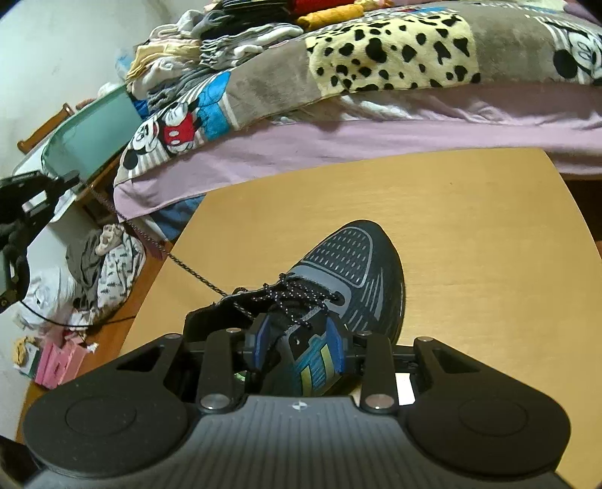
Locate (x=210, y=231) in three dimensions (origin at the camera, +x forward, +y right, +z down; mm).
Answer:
(466, -148, -40)

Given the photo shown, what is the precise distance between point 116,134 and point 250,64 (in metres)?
0.99

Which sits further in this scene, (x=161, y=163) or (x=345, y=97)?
(x=161, y=163)

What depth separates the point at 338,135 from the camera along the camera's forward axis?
473 millimetres

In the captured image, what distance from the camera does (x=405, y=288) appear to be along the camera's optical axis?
26.0 centimetres

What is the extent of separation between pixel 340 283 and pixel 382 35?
414 mm

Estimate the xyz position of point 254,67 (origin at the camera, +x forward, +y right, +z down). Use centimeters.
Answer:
(44.2, -8.0, -35.5)

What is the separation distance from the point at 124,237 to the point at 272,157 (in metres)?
0.98

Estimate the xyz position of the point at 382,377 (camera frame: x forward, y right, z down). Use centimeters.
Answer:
(6.6, 2.2, 3.2)

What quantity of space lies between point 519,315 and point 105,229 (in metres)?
1.45

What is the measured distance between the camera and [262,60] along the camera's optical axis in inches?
17.32

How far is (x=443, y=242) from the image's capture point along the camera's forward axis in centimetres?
27.5

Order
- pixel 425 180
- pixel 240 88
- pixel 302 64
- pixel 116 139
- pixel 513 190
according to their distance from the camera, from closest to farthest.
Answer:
pixel 513 190 < pixel 425 180 < pixel 302 64 < pixel 240 88 < pixel 116 139

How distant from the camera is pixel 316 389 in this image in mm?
171

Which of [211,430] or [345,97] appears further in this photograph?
[345,97]

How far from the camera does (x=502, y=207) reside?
265 mm

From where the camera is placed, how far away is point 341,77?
15.86 inches

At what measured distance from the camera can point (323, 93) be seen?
0.42 metres

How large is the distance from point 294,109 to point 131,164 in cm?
45.6

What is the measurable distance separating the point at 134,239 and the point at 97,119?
0.61 m

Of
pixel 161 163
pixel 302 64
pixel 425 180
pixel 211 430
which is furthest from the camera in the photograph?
pixel 161 163

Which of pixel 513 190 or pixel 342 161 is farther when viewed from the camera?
pixel 342 161

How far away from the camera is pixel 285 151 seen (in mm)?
515
